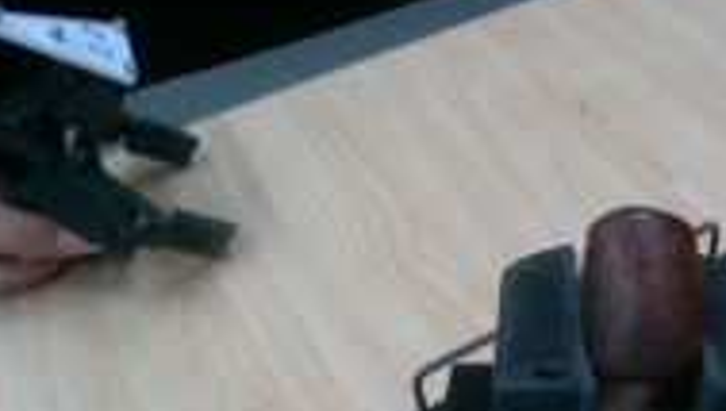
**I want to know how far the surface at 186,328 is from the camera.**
47.7 cm

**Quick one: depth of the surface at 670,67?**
56.7 cm

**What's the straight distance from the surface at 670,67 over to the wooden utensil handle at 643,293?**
53.1 cm

